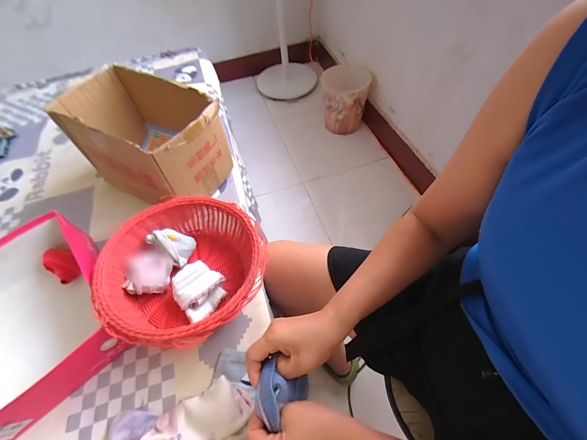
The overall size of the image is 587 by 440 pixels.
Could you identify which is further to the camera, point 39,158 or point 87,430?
point 39,158

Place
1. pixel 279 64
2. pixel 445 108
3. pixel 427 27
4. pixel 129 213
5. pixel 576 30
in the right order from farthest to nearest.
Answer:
pixel 279 64 > pixel 445 108 > pixel 427 27 > pixel 129 213 > pixel 576 30

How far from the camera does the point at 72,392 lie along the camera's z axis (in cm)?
47.4

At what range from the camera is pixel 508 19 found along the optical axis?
680mm

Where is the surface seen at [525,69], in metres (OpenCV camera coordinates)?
(0.188, -0.122, 0.231)

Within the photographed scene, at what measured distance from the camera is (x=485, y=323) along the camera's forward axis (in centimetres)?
32.6

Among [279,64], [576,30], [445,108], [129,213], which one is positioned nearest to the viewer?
[576,30]

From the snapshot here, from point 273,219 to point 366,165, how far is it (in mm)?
519

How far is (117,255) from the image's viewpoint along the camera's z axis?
0.521 meters

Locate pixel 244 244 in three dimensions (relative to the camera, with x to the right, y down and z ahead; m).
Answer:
(-0.100, 0.049, 0.580)

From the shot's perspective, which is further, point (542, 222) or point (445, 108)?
point (445, 108)

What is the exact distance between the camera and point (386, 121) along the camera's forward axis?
4.230 feet

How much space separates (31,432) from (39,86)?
44.53 inches

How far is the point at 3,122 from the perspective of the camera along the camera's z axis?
0.922m

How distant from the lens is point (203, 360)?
1.606ft

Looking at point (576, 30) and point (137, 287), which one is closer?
point (576, 30)

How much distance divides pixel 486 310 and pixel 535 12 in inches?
26.89

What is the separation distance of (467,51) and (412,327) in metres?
0.801

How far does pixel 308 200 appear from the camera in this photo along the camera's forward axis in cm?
124.8

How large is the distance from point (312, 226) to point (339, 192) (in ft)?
0.934

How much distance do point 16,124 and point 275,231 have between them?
0.916 metres

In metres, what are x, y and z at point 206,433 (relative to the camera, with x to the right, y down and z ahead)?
(-0.121, 0.296, 0.396)

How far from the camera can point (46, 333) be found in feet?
1.857
